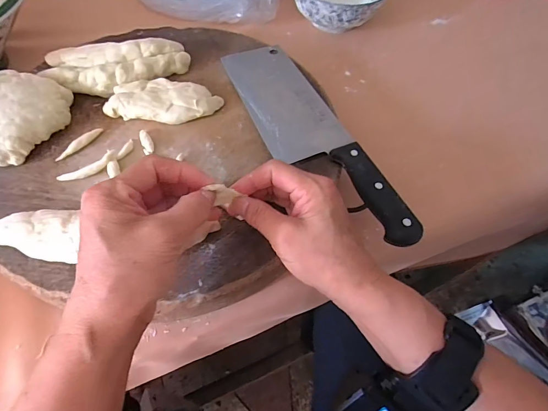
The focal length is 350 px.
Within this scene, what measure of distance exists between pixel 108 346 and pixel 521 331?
1122mm

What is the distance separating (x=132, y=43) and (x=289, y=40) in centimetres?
23.3

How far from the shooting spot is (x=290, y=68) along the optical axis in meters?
0.412

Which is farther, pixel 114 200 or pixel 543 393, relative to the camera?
pixel 543 393

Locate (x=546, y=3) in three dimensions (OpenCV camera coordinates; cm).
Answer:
(46.5, -34.5, 60.4)

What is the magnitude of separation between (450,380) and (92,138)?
1.190 feet

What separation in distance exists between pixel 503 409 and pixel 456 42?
1.551 ft

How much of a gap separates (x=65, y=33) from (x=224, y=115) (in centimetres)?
32.8

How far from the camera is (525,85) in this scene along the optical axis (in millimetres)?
529

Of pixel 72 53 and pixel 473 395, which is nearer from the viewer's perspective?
pixel 473 395

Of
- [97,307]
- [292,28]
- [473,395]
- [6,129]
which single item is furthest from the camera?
[292,28]

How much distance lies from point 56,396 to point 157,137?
0.243 meters

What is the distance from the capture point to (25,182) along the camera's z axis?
1.052 ft

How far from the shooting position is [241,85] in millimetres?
393

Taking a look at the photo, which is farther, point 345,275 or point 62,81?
point 62,81

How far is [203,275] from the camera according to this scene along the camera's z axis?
281mm

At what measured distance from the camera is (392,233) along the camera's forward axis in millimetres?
291

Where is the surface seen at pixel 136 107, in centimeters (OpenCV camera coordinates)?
(-13.8, -9.8, 35.4)

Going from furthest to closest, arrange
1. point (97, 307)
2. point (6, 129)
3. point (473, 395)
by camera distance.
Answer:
point (6, 129), point (473, 395), point (97, 307)

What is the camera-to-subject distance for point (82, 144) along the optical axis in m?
0.342

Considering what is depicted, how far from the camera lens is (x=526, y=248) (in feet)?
3.847

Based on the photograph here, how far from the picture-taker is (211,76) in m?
0.405

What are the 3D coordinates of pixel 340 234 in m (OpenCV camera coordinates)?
(0.045, 0.020, 0.238)
